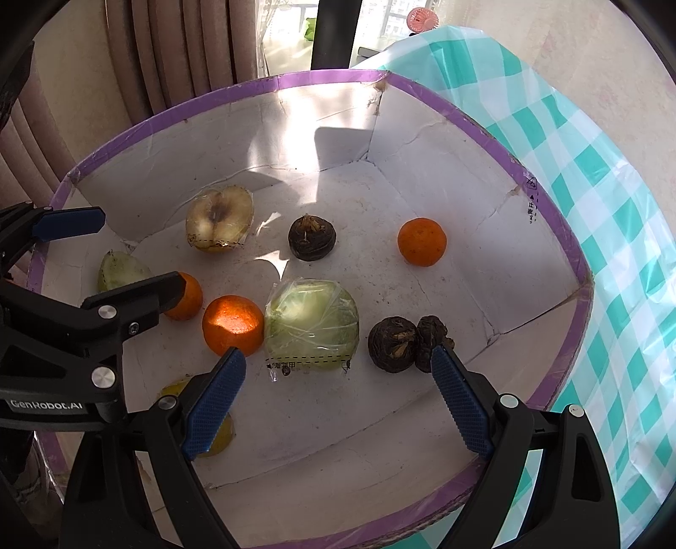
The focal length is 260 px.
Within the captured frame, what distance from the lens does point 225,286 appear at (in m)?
0.205

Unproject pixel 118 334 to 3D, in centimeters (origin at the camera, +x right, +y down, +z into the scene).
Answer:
(-7.5, 1.8, 6.4)

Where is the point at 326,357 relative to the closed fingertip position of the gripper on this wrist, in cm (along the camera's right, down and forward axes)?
(-0.9, 0.9, 2.0)

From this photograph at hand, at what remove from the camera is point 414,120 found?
0.200 m

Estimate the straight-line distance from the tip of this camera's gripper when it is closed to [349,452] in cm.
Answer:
6.9

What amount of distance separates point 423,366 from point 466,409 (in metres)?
0.101

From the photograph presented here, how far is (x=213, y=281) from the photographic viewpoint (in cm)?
20.5

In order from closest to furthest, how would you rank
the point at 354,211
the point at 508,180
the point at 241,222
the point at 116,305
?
the point at 116,305, the point at 508,180, the point at 241,222, the point at 354,211

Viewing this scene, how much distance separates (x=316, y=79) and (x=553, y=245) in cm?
22.6

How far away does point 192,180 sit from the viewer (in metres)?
0.203

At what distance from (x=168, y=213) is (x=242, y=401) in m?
0.191

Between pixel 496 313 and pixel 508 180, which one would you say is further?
pixel 496 313

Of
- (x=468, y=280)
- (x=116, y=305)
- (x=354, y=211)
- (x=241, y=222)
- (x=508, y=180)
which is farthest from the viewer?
(x=354, y=211)

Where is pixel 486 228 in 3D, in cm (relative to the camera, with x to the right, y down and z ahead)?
(12.1, -4.3, 18.9)

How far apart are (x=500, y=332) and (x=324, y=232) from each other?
17.7cm

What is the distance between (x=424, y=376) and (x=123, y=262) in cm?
26.2

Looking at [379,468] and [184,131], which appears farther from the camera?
[184,131]

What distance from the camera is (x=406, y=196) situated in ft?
0.850

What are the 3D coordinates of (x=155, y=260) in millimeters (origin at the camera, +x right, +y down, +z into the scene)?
(-179, -19, 207)

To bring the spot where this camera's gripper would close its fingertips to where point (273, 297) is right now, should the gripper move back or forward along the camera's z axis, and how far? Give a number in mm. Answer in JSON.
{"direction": "forward", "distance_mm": 44}

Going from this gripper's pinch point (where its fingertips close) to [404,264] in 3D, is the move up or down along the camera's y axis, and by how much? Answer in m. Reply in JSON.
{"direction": "up", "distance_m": 0.051}

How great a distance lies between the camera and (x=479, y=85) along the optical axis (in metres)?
0.208

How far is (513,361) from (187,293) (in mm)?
229

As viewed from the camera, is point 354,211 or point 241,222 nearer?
point 241,222

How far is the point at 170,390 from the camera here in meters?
0.142

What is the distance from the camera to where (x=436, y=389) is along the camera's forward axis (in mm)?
177

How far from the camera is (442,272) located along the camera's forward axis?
0.228 m
